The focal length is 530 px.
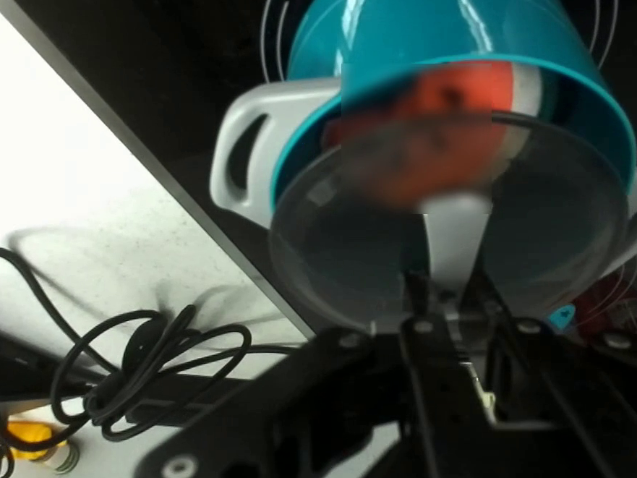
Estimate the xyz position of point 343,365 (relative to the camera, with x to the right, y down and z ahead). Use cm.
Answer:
(0.5, 2.6, 11.0)

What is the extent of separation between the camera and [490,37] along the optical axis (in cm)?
12.6

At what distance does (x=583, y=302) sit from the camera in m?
0.38

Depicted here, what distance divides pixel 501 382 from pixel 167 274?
0.942ft

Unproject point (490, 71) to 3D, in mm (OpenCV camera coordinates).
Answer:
(45, -43, 135)

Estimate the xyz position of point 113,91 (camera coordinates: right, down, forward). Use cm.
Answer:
(-9.3, -6.8, 24.8)

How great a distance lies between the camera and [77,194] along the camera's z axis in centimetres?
31.0

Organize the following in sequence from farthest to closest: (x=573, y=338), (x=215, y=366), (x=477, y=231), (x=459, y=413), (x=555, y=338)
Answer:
(x=215, y=366) > (x=573, y=338) > (x=477, y=231) > (x=555, y=338) > (x=459, y=413)

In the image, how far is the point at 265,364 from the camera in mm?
489

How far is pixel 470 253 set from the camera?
0.15m

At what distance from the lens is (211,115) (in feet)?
0.84

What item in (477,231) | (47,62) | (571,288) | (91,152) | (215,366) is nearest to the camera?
(477,231)

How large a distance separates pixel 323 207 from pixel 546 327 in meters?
0.07

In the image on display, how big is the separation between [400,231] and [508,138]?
0.04 m

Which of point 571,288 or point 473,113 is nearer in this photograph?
point 473,113

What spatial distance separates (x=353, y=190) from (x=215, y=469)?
8.5 cm

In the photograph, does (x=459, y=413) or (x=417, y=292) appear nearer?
(x=459, y=413)

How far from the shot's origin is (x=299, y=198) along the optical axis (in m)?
0.15

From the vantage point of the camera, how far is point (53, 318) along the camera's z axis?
0.39m

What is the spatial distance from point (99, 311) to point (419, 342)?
0.35 m

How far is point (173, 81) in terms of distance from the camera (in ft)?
0.79

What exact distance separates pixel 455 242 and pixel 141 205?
21.9 centimetres

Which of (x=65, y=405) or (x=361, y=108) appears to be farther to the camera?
(x=65, y=405)
